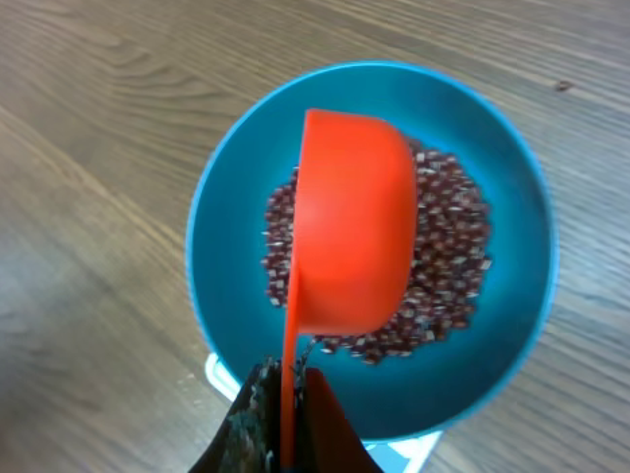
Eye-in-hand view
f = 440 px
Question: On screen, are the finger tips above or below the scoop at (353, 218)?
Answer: The finger tips appear below the scoop at (353, 218) in the frame.

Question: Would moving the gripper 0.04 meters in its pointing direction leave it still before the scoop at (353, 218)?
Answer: Nope

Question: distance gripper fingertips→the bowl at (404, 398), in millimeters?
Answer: My estimate: 130 millimeters.

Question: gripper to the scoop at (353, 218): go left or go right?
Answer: Right, judging by the image.

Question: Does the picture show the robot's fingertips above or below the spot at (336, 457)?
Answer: In the picture, the robot's fingertips are above the spot at (336, 457).

